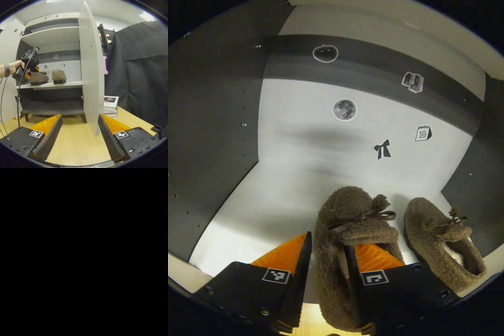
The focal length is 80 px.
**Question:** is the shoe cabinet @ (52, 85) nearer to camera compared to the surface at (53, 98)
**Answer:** yes

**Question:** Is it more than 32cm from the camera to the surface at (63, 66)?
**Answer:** yes

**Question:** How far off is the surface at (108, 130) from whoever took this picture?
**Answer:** 8.1cm

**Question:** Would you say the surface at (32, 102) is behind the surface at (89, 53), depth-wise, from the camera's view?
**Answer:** yes

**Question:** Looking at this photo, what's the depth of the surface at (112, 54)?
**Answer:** 98.0cm

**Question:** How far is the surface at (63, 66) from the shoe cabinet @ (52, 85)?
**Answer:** 33.0cm

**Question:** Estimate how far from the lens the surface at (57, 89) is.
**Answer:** 63.9cm

